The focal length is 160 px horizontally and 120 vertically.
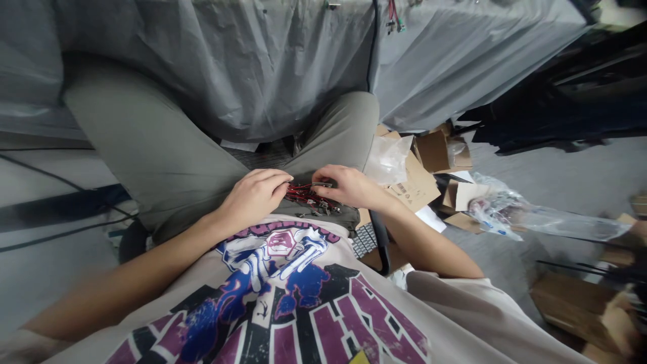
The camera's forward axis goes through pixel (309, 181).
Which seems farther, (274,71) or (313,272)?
(274,71)

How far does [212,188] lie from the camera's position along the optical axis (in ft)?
1.039

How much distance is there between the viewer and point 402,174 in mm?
767

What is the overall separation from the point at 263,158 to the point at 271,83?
59.7cm

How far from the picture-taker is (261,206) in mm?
243

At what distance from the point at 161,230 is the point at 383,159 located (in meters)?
0.788

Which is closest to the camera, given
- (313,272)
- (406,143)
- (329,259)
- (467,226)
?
(313,272)

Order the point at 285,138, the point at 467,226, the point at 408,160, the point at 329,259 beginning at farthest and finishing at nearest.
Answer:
the point at 467,226, the point at 285,138, the point at 408,160, the point at 329,259

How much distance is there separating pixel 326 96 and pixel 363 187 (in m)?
0.379

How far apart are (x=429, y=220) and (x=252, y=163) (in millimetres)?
1306

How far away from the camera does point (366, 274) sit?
24.2 cm

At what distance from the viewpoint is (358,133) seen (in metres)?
0.375

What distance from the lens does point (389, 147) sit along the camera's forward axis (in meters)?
0.715

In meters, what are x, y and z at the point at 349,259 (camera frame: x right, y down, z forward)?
(0.068, 0.178, 0.274)

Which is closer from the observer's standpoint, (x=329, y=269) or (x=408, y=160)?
(x=329, y=269)

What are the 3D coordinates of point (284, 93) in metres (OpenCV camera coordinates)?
(-0.056, -0.258, 0.354)

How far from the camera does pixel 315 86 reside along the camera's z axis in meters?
0.357

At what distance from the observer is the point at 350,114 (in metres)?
0.370

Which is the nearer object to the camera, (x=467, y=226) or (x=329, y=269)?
(x=329, y=269)

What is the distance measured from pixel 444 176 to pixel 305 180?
4.674 ft

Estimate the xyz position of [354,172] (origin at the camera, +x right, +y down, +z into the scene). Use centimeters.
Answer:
(7.5, -2.0, 26.8)

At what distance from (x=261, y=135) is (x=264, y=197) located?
415 mm

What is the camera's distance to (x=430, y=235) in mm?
253
